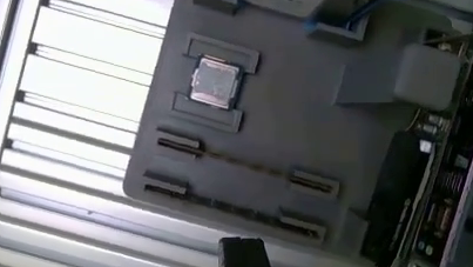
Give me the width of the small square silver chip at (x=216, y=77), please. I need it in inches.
It measures about 1.4 inches.
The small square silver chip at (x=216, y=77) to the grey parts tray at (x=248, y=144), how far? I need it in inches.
approx 2.3 inches
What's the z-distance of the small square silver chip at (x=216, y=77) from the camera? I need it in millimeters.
The camera is 352 millimeters from the small square silver chip at (x=216, y=77).
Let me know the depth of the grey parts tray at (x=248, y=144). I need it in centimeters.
Around 36.4 centimeters.
